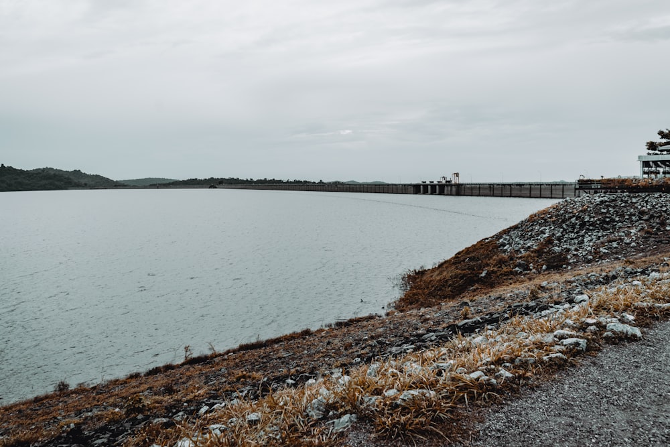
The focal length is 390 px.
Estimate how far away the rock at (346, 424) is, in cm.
551.2
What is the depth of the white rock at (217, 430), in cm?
597.3
